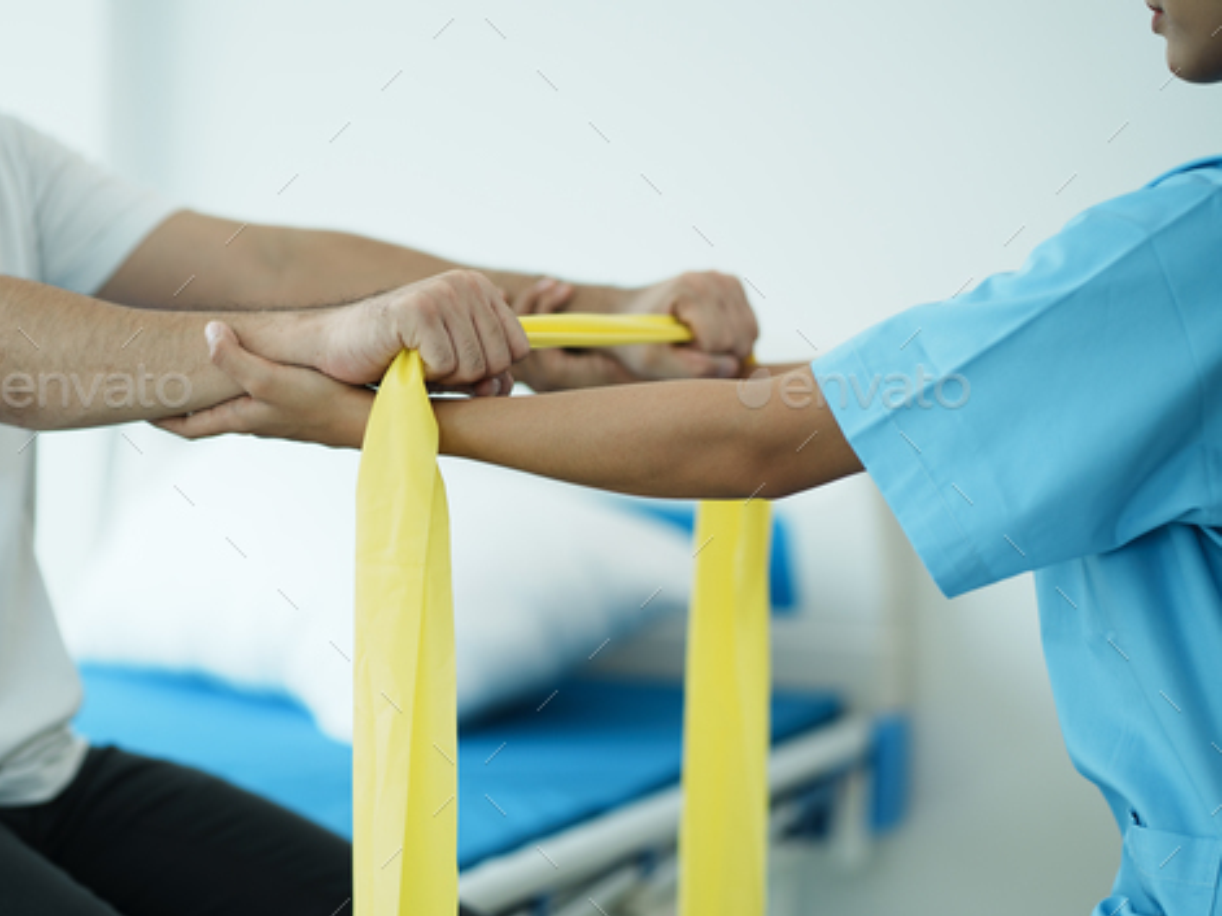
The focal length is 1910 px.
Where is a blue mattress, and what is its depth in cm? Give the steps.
Pixel: (491, 756)
Endpoints: (76, 725), (834, 714)
Size in pixels = sqrt((834 - 76)**2 + (725 - 714)**2) = 758 px
Physical size ~ 70.5 cm
Depth = focal length * physical size / size in pixels = 1910 * 70.5 / 758 = 177.6 cm
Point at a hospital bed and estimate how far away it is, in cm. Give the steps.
Pixel: (535, 797)
Endpoints: (76, 720), (893, 813)
Size in pixels = sqrt((893 - 76)**2 + (813 - 720)**2) = 822 px
Physical size ~ 74.3 cm
Depth = focal length * physical size / size in pixels = 1910 * 74.3 / 822 = 172.6 cm
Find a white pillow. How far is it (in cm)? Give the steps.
Pixel: (294, 551)
Endpoints: (55, 592), (688, 587)
Size in pixels = sqrt((688 - 55)**2 + (592 - 587)**2) = 633 px
Physical size ~ 64.6 cm
Depth = focal length * physical size / size in pixels = 1910 * 64.6 / 633 = 194.9 cm
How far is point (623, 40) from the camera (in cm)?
197.0
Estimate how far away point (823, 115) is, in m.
1.86
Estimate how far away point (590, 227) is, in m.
2.06
